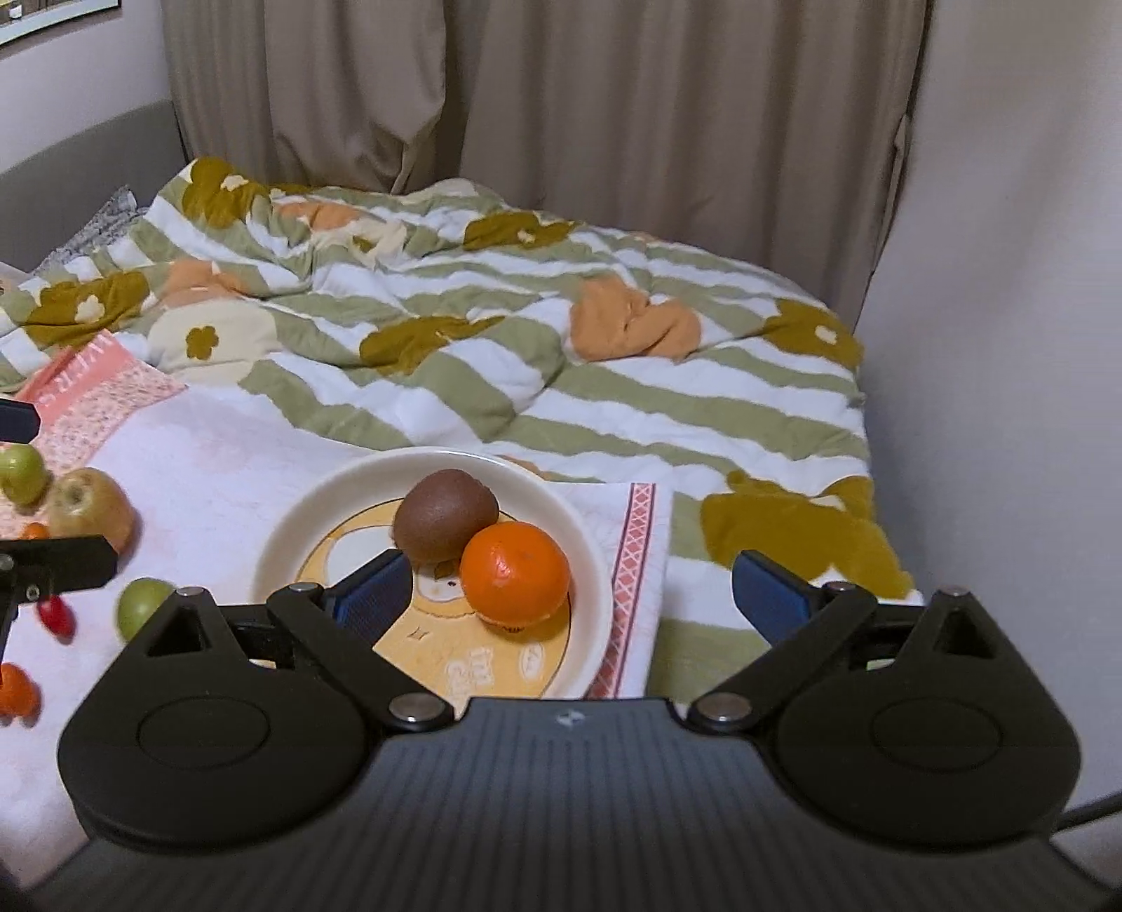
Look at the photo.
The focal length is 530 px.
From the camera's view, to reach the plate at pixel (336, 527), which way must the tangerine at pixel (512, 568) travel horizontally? left
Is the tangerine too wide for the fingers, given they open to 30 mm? yes
